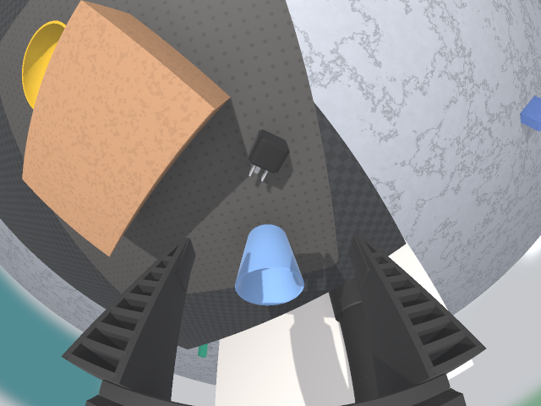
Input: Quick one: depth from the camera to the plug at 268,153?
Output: Roughly 18.7 centimetres
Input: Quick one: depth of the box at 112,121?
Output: Roughly 12.1 centimetres
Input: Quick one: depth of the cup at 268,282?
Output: Roughly 26.2 centimetres
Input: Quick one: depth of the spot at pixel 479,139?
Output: Roughly 98.2 centimetres
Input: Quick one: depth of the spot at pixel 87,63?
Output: Roughly 9.5 centimetres
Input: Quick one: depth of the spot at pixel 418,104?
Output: Roughly 89.8 centimetres
